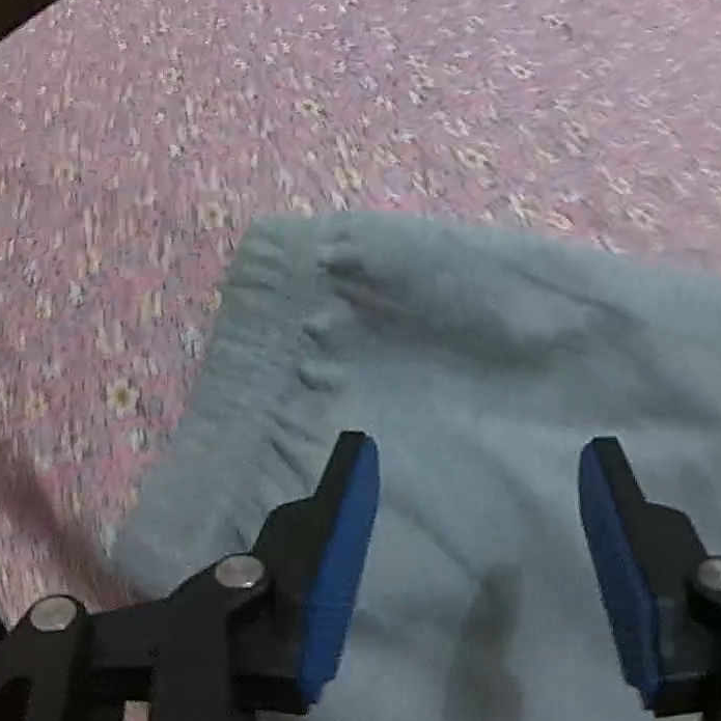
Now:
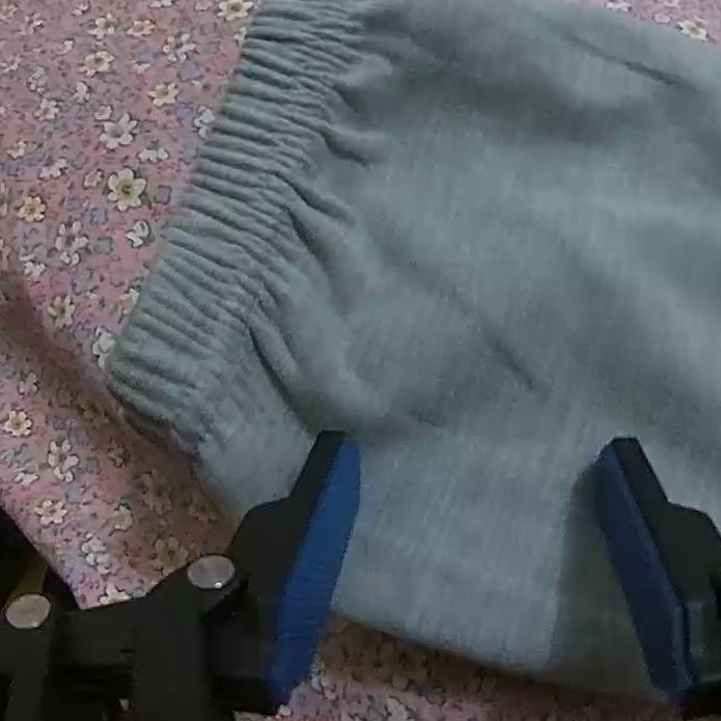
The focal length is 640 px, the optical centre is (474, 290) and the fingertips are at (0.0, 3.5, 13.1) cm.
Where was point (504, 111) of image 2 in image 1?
[456, 346]
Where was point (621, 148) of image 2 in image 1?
[561, 374]
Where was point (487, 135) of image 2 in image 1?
[440, 367]
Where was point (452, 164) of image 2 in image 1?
[411, 395]
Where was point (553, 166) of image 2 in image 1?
[500, 395]
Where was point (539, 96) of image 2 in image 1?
[487, 332]
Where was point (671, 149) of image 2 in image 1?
[606, 372]
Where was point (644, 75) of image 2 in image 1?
[582, 304]
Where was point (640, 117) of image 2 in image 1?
[578, 345]
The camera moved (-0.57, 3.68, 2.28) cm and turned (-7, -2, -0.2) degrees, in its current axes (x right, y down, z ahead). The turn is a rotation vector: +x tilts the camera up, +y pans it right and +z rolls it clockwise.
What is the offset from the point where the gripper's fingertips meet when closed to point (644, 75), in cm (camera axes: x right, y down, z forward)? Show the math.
Same point in image 1: (582, 304)
Lens distortion: too large to triangulate
Depth by eye ≈ 14.7 cm
Right of the camera ≈ 4.2 cm
Down from the camera ≈ -5.3 cm
Offset = (right, down, depth) - fingertips = (4.2, -5.3, 14.7) - (0.0, 3.5, 13.1) = (4.2, -8.8, 1.6) cm
Is that point where the fingertips would close? no
